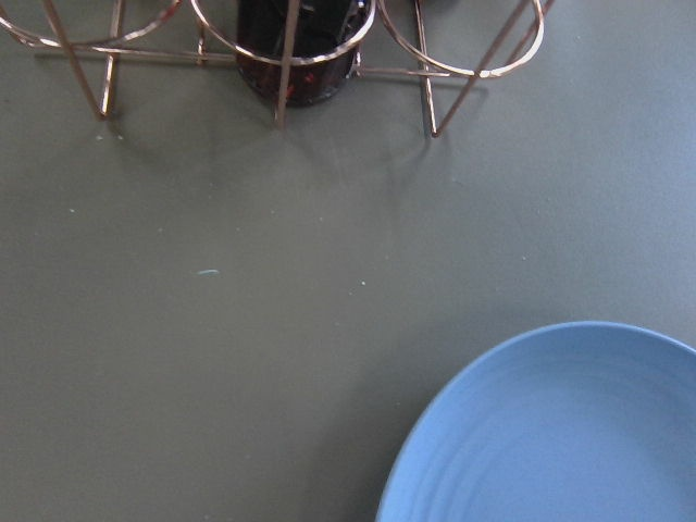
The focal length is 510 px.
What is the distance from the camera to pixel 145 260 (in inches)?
9.54

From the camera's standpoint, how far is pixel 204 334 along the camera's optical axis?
0.24 m

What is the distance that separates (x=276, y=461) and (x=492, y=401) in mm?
104

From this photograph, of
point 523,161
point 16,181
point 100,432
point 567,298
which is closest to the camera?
point 100,432

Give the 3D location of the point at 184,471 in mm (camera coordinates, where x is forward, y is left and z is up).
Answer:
(218, 71, -90)

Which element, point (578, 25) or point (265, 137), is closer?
point (265, 137)

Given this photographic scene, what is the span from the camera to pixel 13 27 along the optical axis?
26.1 centimetres

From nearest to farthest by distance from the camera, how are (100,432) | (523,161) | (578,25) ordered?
(100,432) < (523,161) < (578,25)

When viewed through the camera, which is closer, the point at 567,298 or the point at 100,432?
the point at 100,432

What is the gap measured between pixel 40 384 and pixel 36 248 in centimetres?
6.3

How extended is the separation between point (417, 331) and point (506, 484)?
0.270 ft

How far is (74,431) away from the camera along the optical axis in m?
0.21

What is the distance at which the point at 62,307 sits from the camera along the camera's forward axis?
229 mm

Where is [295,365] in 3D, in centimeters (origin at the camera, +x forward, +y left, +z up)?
(24.0, 2.5, -4.8)

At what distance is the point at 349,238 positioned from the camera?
0.868 feet

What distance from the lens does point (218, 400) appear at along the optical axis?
0.23 m

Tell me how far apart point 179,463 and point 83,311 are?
81 millimetres

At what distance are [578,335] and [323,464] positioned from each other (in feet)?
0.44

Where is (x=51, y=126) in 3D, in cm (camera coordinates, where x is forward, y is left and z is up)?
(25.4, 14.9, 6.9)

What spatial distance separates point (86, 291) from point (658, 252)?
12.23 inches

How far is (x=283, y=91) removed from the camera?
247mm

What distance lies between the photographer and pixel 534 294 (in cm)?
27.4

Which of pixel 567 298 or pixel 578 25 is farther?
pixel 578 25
